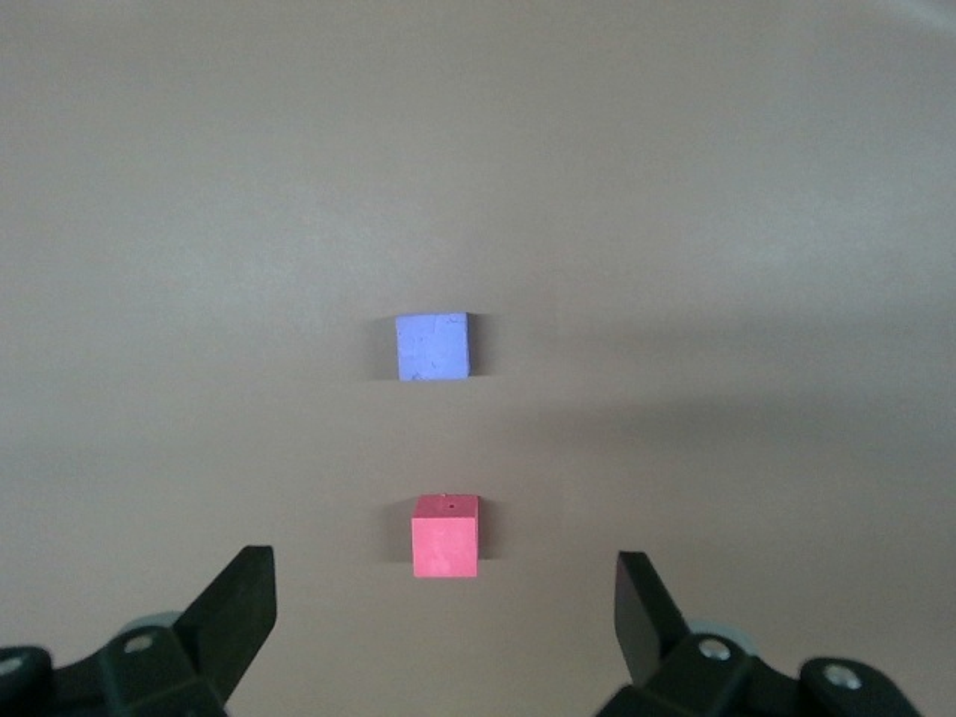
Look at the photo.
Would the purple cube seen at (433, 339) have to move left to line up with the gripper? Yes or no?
no
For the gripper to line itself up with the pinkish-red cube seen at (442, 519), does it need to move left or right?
left
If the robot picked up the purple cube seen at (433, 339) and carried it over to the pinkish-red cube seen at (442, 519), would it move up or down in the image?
down
